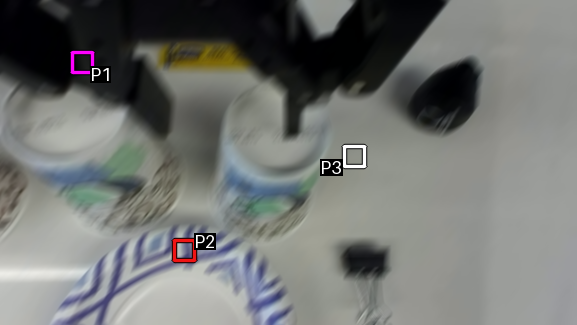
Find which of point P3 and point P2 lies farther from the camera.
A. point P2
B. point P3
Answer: B
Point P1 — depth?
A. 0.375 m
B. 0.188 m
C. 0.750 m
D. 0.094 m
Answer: D
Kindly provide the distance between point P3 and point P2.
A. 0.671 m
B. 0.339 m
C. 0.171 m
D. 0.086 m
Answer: C
